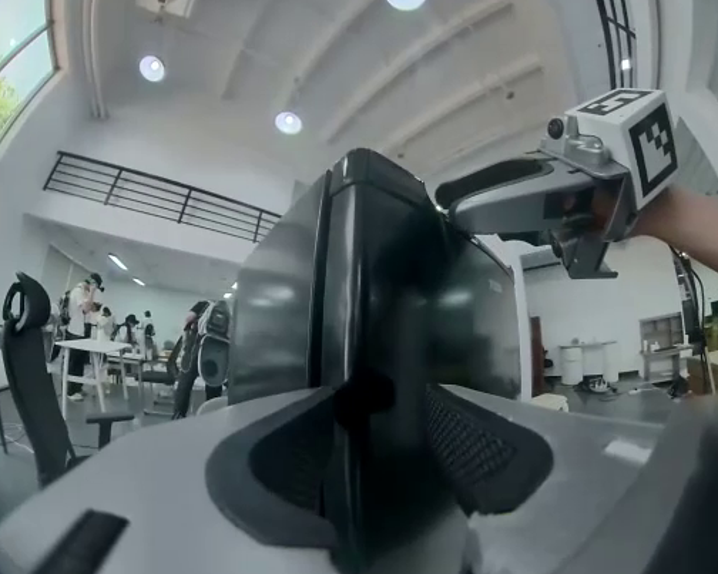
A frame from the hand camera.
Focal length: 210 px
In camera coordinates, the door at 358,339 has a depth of 10 cm.
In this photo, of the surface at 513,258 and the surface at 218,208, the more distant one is the surface at 218,208.
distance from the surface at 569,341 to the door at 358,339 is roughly 513 cm
